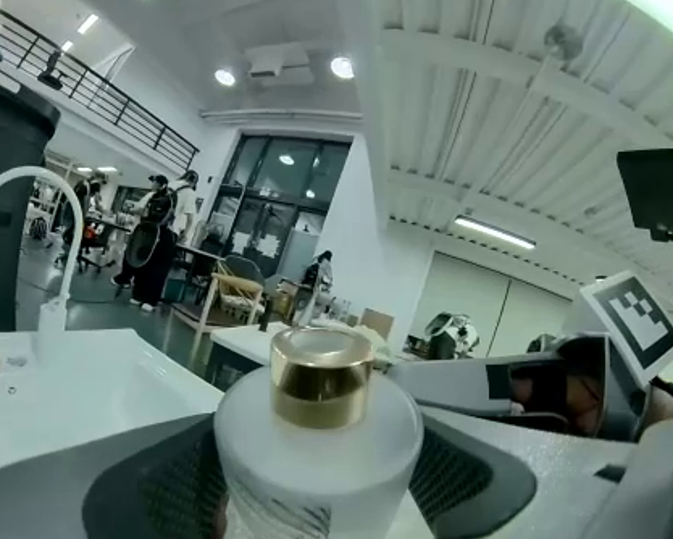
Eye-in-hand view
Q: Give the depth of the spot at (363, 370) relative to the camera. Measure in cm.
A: 5.9
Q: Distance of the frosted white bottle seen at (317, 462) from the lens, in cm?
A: 5.0
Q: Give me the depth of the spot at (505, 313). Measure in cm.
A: 428.8
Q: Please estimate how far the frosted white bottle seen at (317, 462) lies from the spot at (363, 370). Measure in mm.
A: 27
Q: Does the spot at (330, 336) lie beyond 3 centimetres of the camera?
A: yes
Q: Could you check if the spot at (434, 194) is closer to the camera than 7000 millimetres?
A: yes
